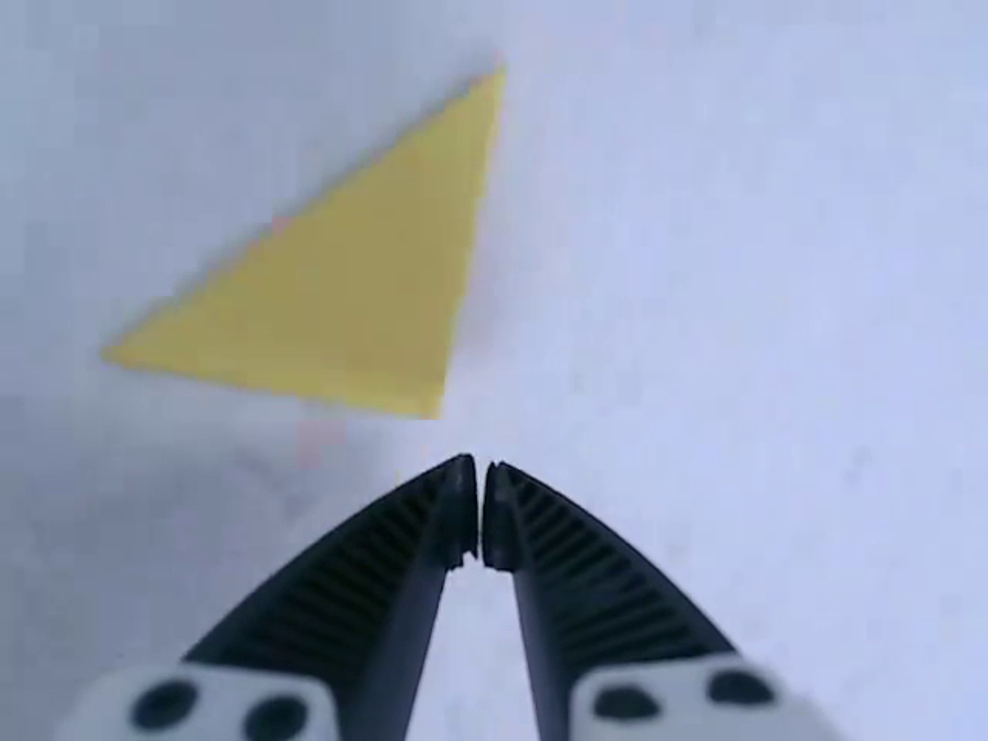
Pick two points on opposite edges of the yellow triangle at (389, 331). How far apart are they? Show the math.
Actual size: about 5.3 cm
Edges: (301, 210), (441, 402)
Size in pixels = sqrt((441 - 301)^2 + (402 - 210)^2) = 238 px
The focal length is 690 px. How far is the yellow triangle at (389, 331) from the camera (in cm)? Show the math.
Distance from the camera = focal length * actual size / size in pixels = 690 * 5.3 / 238 = 15.4 cm
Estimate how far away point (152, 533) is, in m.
0.164
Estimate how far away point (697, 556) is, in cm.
17.6
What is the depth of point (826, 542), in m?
0.179
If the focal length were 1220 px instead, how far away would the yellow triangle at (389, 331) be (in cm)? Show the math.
Distance from the camera = focal length * actual size / size in pixels = 1220 * 5.3 / 238 = 27.2 cm
